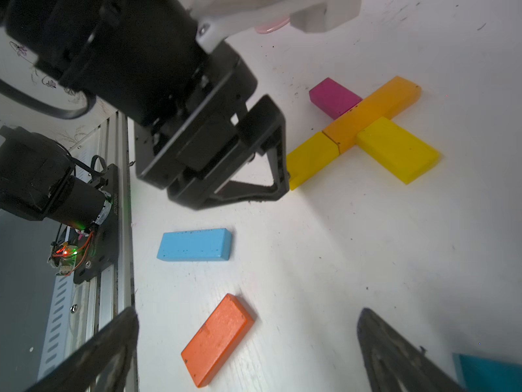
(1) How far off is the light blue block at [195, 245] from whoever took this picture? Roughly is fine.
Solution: roughly 233 millimetres
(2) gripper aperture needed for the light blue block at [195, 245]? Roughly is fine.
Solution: roughly 31 millimetres
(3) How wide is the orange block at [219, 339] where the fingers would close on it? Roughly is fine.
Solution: roughly 32 millimetres
